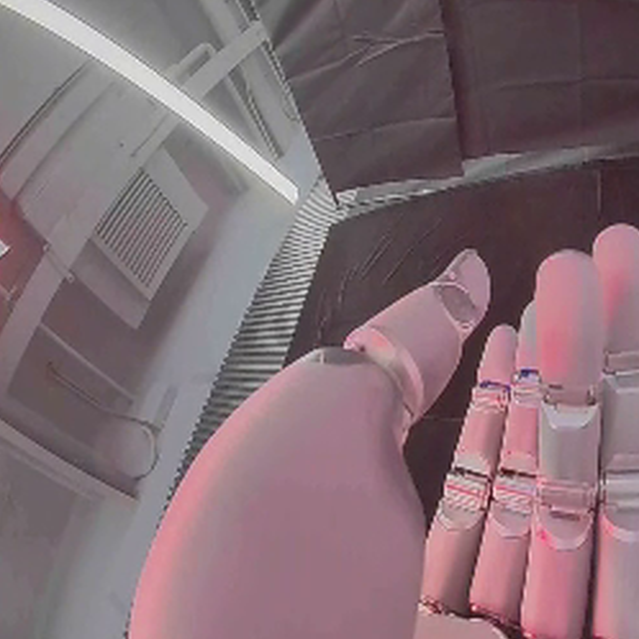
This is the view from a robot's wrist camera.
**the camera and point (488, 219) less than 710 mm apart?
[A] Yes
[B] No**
B

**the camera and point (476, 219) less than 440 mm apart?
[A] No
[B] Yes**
A

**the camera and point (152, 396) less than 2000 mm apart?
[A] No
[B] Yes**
B

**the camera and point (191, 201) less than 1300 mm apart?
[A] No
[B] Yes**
A

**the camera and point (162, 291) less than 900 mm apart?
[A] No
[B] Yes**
A

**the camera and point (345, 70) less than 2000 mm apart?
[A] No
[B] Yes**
B

